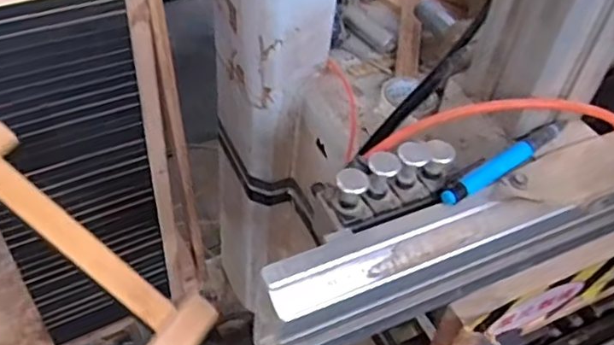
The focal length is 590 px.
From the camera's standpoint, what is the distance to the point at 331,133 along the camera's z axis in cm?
104.5

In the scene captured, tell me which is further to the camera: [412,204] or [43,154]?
[43,154]

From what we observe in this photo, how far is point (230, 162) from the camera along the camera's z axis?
1377 millimetres

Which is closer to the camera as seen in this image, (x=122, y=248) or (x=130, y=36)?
(x=130, y=36)

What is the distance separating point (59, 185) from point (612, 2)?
0.610m

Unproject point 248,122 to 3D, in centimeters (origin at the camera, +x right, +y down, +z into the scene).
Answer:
(-11.5, -9.8, 115.1)

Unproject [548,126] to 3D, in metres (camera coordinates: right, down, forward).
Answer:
(0.171, -0.033, 0.431)

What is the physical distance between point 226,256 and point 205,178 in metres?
0.310

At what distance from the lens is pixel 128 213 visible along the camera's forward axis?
0.798m

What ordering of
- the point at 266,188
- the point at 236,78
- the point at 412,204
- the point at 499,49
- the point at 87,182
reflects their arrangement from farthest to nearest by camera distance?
1. the point at 266,188
2. the point at 236,78
3. the point at 87,182
4. the point at 499,49
5. the point at 412,204

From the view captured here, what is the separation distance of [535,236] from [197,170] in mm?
1634

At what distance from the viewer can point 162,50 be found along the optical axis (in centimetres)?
63.0

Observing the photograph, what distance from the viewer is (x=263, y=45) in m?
0.977

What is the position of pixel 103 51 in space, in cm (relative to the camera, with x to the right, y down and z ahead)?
(-20.3, -12.1, 58.1)

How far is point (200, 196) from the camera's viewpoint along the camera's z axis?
201.6 cm

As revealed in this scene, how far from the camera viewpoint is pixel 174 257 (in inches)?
34.75

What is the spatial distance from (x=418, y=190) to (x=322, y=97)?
671 mm

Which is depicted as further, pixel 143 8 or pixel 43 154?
pixel 43 154

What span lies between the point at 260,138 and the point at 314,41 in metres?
0.234

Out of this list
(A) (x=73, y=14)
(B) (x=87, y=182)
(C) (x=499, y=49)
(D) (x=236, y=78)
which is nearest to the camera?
(C) (x=499, y=49)

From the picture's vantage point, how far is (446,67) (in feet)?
1.646

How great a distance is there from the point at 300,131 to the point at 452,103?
670mm

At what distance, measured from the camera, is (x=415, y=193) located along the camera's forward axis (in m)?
0.385
